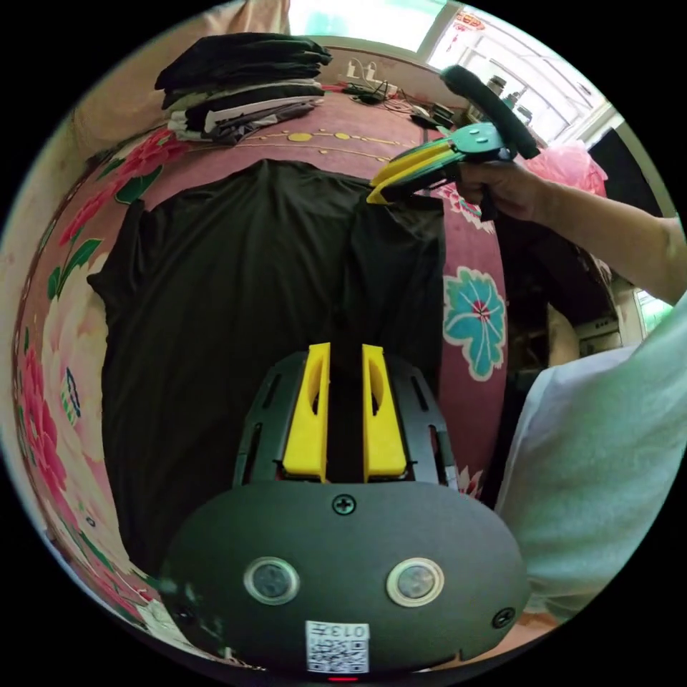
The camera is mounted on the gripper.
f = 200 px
Distance of the spot at pixel (369, 219) from the lens in centimetres? Answer: 22.9 cm
Distance of the spot at pixel (318, 208) from the lens in centimetres? Answer: 22.3 cm
Distance of the spot at pixel (499, 266) from the lens in centimetres? Answer: 28.7 cm
Distance of the spot at pixel (347, 167) from the lens in centimetres? Answer: 25.4 cm
Distance of the spot at pixel (479, 472) from the lens in centimetres? Answer: 21.1 cm
Distance of the spot at pixel (216, 402) from the lens in centimetres? Answer: 16.8 cm
